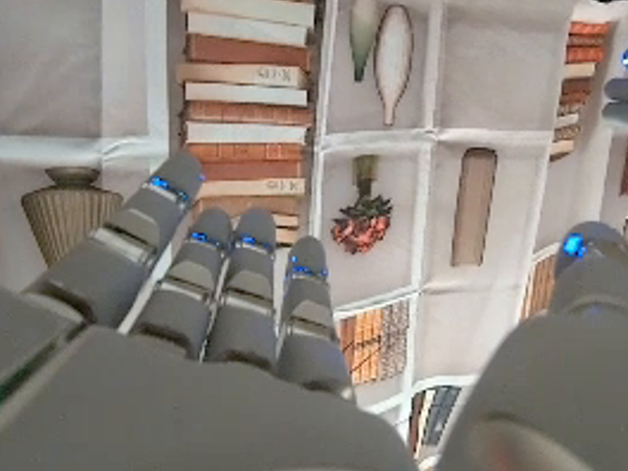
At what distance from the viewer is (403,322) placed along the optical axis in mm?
727

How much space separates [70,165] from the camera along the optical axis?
448 millimetres

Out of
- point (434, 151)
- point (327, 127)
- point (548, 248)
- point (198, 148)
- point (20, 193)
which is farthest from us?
point (548, 248)

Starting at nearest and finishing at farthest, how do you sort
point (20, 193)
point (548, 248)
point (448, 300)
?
point (20, 193) < point (448, 300) < point (548, 248)

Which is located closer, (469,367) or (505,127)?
(505,127)

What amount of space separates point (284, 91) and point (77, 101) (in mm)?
186

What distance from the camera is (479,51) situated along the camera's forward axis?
662 millimetres

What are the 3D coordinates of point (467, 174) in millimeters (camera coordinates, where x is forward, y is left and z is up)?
(710, -212, 77)

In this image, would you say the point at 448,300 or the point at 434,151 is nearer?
the point at 434,151

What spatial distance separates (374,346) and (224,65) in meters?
0.39

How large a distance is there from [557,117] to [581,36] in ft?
0.36

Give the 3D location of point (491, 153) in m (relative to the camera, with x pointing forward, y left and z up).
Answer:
(0.711, -0.245, 0.104)

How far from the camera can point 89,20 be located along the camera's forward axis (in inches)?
16.64

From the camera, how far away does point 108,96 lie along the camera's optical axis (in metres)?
0.45

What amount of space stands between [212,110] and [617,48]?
2.182 ft

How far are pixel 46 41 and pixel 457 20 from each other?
457mm

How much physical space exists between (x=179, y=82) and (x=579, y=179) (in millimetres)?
663

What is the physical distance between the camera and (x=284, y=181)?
55.3 centimetres

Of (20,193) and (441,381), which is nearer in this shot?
(20,193)

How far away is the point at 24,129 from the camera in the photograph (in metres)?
0.43

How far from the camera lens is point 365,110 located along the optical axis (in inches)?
23.35

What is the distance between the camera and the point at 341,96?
565mm

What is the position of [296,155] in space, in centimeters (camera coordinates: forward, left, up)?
(55.0, 1.7, 7.7)
